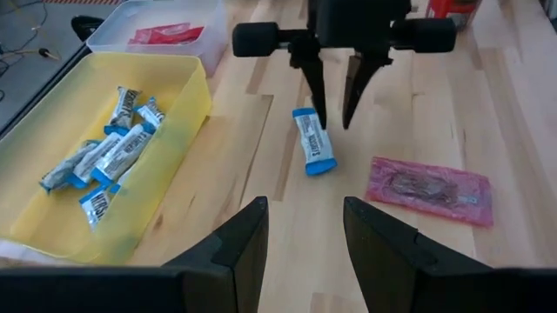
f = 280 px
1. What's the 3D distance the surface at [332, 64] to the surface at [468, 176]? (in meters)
0.228 meters
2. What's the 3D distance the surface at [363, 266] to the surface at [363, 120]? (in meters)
0.274 meters
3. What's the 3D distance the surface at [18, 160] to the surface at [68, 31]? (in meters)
2.913 meters
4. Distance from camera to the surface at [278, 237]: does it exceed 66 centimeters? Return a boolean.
False
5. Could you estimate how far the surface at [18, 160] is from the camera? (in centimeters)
32.8 centimeters
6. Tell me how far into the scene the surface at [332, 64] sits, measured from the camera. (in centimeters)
40.3 centimeters
